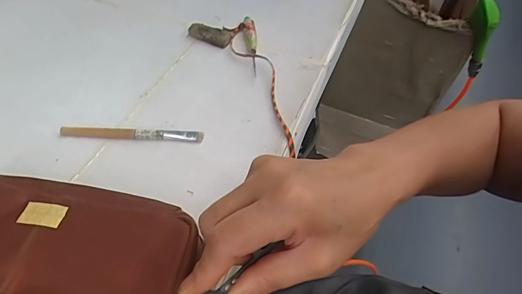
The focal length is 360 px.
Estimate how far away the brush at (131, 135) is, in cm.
34.1
